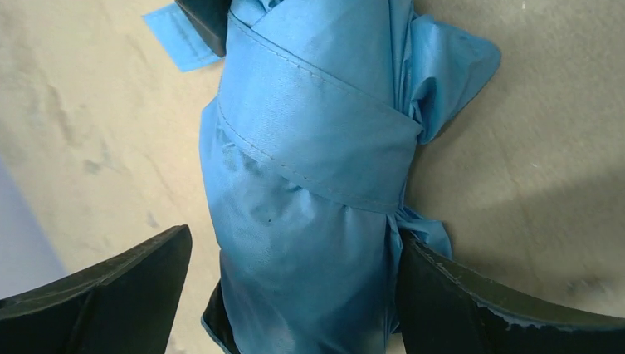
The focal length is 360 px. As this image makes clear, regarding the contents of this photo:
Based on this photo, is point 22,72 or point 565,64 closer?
point 565,64

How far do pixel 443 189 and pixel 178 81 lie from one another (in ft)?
0.52

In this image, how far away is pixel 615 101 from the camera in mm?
99

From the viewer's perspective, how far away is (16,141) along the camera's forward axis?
0.45 meters

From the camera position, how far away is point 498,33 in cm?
10.9

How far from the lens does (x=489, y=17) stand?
4.27 inches

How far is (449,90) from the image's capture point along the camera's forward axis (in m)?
0.11

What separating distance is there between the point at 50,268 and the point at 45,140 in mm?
245

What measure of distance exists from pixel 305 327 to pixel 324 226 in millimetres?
37

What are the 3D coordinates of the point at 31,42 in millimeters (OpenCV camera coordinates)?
(-251, -120, 311)

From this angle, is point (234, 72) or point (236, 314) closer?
point (234, 72)

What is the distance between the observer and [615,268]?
112mm

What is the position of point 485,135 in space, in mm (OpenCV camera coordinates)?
(58, -14, 121)

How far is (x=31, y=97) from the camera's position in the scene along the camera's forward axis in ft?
1.19

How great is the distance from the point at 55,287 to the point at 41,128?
377 millimetres

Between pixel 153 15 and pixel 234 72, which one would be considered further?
pixel 153 15

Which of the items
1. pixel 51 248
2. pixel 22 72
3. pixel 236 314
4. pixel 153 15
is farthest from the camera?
pixel 51 248

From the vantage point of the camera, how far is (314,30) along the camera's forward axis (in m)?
0.10

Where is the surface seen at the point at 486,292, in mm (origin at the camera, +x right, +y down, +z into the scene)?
(39, 26, 82)

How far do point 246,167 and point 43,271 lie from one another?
0.57m

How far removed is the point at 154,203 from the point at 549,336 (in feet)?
0.91

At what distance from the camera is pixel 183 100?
0.21m

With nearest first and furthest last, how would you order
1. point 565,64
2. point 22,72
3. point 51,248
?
point 565,64 < point 22,72 < point 51,248
